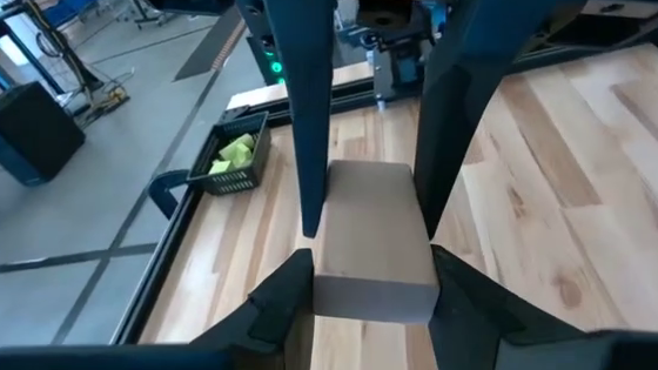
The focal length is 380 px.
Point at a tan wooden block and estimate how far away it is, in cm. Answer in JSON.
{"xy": [375, 276], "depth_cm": 9.0}
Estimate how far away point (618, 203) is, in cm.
39.5
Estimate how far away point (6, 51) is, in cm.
343.7
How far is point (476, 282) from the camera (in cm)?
8.2
